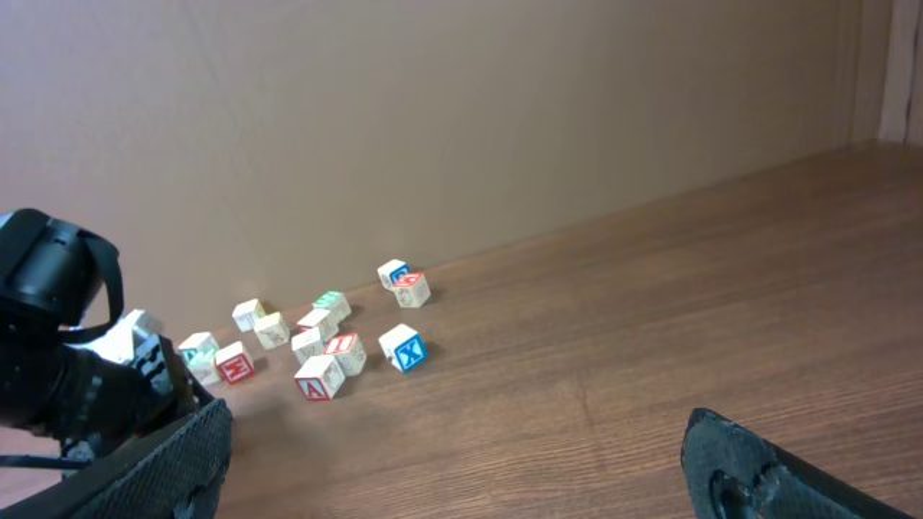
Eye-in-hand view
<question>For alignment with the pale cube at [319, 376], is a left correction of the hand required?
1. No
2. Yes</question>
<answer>2</answer>
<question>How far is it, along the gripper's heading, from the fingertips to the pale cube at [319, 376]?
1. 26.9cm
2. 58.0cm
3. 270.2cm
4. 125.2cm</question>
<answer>1</answer>
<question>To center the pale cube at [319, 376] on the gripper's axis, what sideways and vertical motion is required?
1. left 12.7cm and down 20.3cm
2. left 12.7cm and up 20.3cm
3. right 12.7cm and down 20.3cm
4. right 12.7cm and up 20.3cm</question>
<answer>1</answer>
